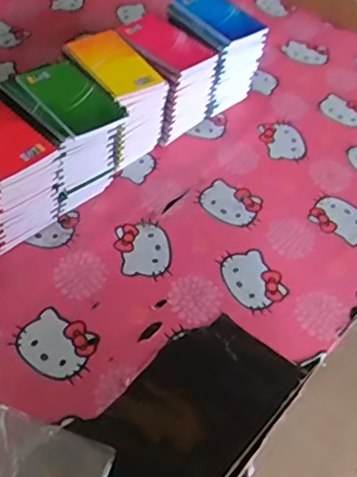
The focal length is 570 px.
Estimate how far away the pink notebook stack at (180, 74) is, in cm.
86.0
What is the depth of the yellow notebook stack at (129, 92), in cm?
80.2
